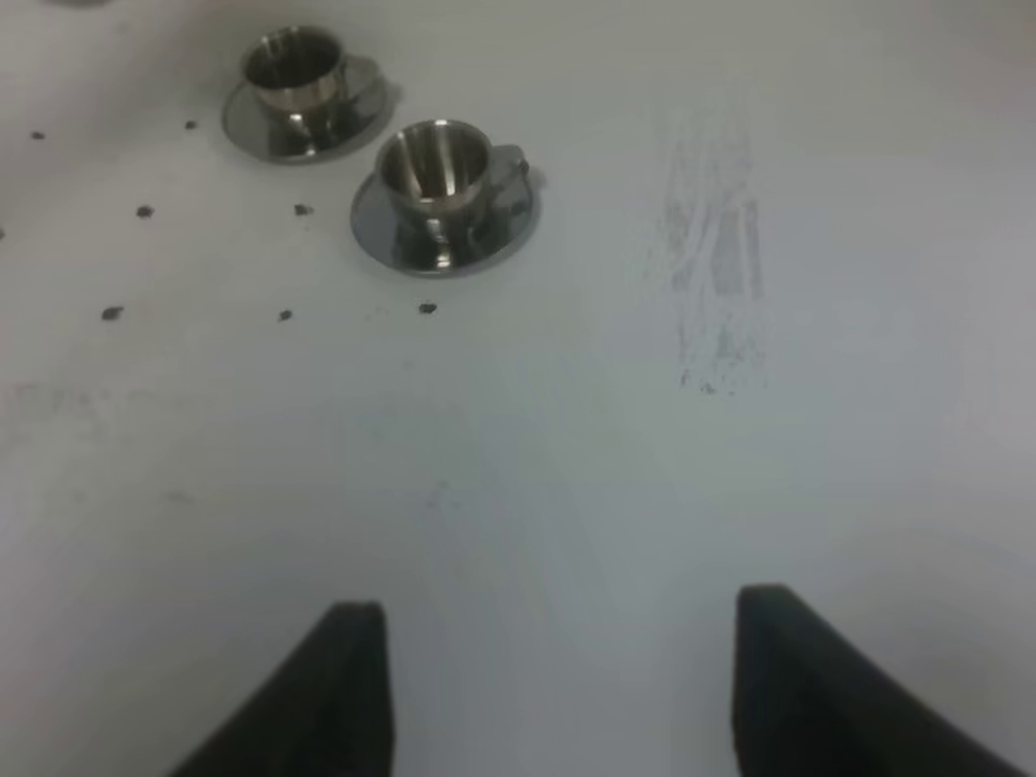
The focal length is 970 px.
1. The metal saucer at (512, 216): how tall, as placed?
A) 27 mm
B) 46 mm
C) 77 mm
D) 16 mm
D)
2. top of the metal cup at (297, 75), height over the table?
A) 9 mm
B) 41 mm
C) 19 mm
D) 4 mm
B)
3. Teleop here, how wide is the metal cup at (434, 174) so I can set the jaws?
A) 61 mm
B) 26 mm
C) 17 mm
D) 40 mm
A)
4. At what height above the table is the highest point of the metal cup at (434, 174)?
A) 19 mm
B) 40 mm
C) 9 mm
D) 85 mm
B)
